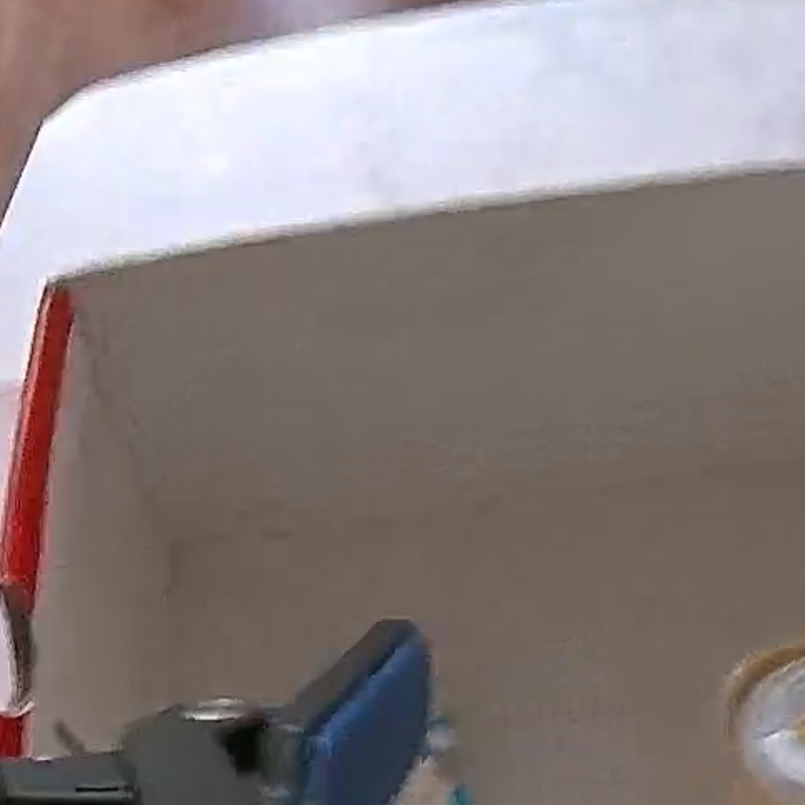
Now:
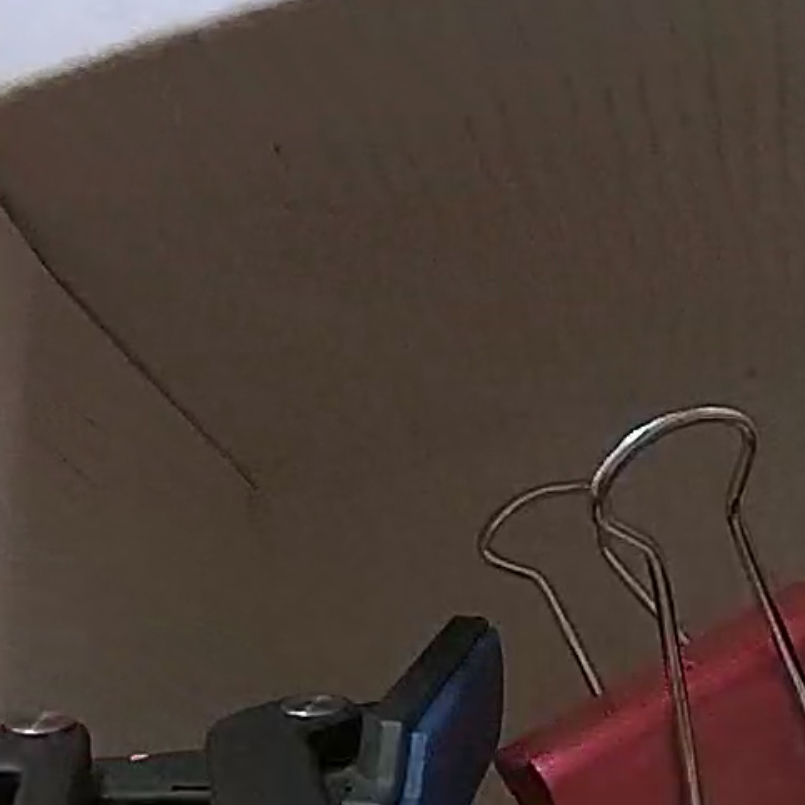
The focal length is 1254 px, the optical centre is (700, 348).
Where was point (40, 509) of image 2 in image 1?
[86, 476]
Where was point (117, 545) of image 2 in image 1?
[114, 522]
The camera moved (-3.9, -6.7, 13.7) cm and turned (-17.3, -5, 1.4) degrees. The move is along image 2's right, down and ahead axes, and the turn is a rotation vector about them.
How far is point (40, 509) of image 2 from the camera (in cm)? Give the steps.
Match in image 1: (86, 476)
Lens distortion: too large to triangulate
Depth ≈ 13.4 cm
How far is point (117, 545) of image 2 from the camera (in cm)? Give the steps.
Match in image 1: (114, 522)
Lens distortion: too large to triangulate
Depth ≈ 15.4 cm
